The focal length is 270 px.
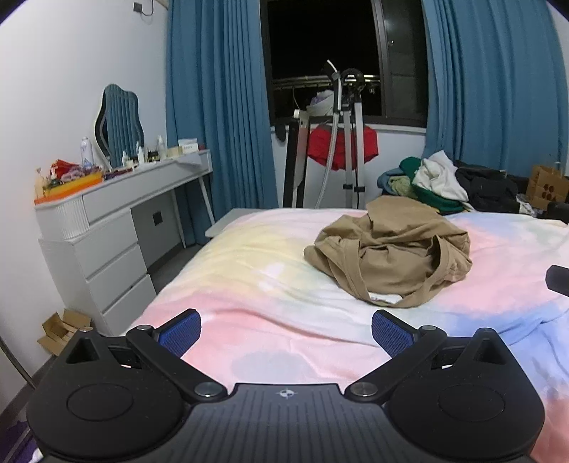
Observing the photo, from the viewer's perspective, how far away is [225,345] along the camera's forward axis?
306mm

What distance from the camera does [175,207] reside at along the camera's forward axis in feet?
6.400

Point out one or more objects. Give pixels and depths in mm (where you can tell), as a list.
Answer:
- pastel tie-dye bed (256,281)
- grey dresser (107,232): 987 mm
- tan garment (391,249): 414 mm
- garment steamer stand (347,142): 1304 mm

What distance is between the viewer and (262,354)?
0.298 meters

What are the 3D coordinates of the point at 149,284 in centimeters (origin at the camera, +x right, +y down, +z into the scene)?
(-71.6, 20.6, 126.8)

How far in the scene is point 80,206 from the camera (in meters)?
0.811

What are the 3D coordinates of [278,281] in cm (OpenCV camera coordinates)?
(-1.2, 5.9, 43.9)

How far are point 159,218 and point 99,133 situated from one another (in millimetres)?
789

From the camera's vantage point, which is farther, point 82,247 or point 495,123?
point 495,123

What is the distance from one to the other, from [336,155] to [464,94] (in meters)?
0.992

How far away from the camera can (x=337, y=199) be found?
1.686 meters

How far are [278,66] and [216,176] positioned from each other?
986 mm

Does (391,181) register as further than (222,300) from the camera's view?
Yes

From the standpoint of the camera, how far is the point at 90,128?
108.2cm

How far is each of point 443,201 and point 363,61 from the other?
1.150 metres

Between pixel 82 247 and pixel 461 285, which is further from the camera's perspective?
pixel 82 247

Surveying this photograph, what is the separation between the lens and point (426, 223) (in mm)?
429

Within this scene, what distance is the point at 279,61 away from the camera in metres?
1.680
